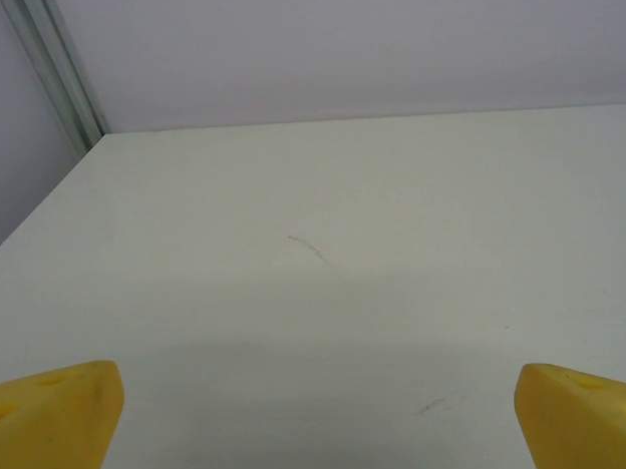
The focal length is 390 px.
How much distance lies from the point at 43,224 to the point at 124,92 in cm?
18.8

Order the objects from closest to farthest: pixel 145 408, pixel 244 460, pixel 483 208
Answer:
pixel 244 460 < pixel 145 408 < pixel 483 208

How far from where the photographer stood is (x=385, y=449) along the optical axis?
166 mm

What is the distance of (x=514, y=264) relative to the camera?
24.3 cm

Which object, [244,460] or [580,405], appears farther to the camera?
[244,460]

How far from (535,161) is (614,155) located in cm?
6.6

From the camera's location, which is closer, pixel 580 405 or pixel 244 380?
pixel 580 405

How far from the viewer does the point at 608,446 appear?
6.5cm

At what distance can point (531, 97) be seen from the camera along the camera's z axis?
44.7 centimetres

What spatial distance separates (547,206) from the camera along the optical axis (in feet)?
0.94

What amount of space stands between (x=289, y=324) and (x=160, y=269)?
104 millimetres

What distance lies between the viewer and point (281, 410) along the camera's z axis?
0.597ft

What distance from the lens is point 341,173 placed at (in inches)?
13.43

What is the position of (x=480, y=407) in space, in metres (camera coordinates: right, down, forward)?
(0.075, 0.078, 0.176)

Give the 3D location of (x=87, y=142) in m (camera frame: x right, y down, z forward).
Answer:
(-0.260, -0.106, 0.450)

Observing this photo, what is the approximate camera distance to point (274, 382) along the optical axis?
194 millimetres

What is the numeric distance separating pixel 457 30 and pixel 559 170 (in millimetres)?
183
